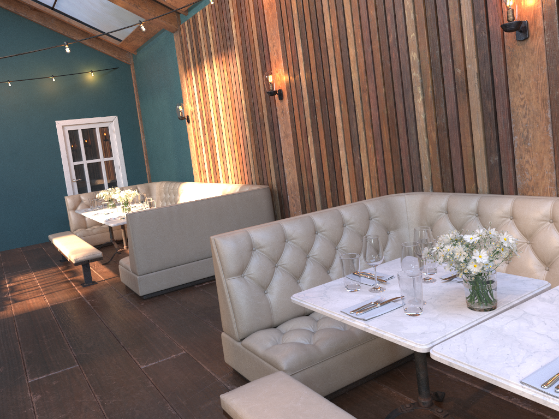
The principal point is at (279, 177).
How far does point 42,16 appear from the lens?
8.85 metres

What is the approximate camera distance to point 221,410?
257 centimetres

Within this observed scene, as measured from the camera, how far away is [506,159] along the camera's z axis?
3096 mm

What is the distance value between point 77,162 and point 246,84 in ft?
16.3

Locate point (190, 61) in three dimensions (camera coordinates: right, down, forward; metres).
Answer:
(-1.32, -1.71, 7.16)

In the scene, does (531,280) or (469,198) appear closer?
(531,280)

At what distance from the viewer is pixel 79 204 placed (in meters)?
8.06

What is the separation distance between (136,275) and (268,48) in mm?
2750

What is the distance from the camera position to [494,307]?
1.78 meters

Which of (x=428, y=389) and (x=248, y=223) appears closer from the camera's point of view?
(x=428, y=389)

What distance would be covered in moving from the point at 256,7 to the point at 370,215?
300 centimetres

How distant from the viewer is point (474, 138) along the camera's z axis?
10.7ft

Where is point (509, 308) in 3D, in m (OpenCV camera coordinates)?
(0.86, 0.50, 1.82)

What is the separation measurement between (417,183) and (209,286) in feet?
7.66

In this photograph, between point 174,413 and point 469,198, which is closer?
point 174,413

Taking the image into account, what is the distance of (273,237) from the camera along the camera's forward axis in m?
3.00

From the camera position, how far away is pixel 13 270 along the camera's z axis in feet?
22.3

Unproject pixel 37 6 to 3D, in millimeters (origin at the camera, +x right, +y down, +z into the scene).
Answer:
(-4266, -3009, 8511)

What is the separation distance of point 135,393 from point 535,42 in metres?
3.15

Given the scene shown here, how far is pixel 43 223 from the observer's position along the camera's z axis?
8.95m

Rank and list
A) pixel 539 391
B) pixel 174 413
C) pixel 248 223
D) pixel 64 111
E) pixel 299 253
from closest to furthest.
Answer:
pixel 539 391
pixel 174 413
pixel 299 253
pixel 248 223
pixel 64 111

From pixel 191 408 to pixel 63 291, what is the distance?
3.35 m

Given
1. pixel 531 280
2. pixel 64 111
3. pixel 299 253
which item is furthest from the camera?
pixel 64 111
